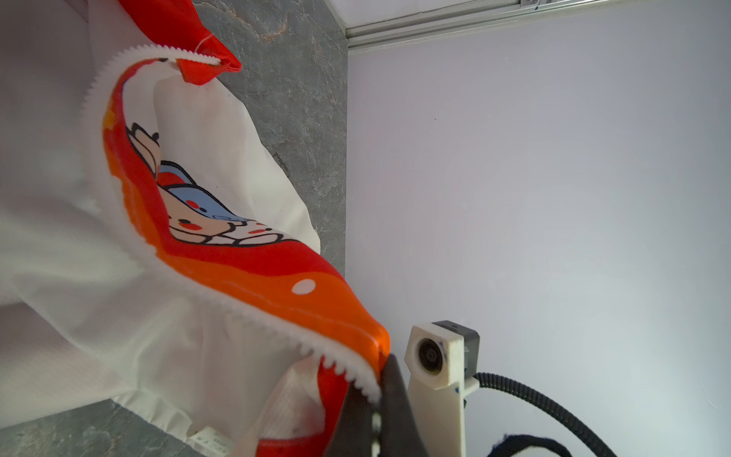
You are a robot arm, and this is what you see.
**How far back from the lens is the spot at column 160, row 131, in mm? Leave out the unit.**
200

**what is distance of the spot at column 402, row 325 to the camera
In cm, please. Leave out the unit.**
61.2

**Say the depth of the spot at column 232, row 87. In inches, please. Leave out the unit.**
10.7

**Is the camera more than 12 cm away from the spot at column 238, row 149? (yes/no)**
Yes

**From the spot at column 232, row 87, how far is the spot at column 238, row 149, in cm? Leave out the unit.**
6.6

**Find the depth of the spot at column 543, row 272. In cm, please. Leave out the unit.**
52.1

